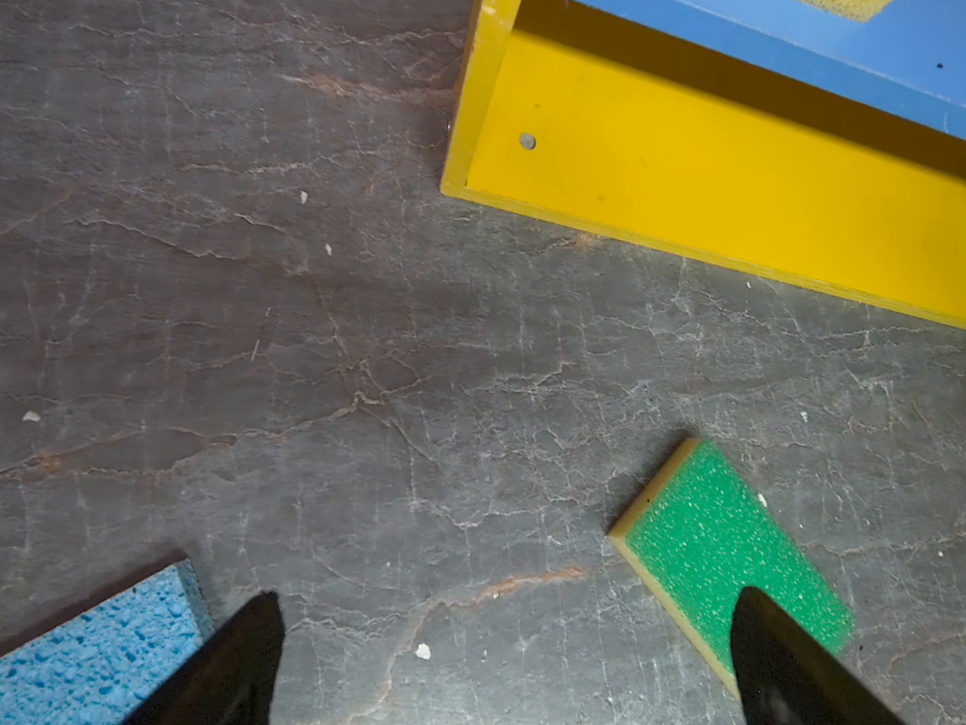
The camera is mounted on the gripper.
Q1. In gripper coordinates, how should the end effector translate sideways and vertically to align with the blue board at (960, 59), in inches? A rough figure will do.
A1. 6 inches right; 3 inches up

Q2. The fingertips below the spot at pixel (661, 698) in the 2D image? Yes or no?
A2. no

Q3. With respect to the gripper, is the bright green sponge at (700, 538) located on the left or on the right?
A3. right

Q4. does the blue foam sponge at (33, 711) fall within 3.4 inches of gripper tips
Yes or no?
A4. no

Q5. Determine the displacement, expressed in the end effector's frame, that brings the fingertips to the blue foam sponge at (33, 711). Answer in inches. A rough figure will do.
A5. 7 inches left; 4 inches down; 2 inches forward

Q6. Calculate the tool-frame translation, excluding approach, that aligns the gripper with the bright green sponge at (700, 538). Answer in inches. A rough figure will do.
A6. 4 inches right; 4 inches down

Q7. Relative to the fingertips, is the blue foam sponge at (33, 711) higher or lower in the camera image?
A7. lower

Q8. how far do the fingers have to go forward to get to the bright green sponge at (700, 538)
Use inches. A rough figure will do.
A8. 5 inches

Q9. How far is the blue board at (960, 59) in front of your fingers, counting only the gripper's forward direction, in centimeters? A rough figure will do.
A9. 14 centimeters

